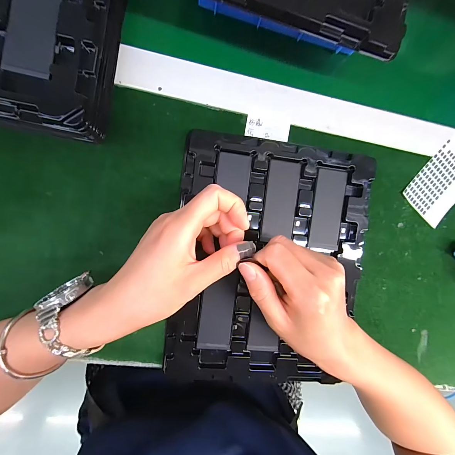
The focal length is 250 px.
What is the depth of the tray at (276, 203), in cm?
28.2
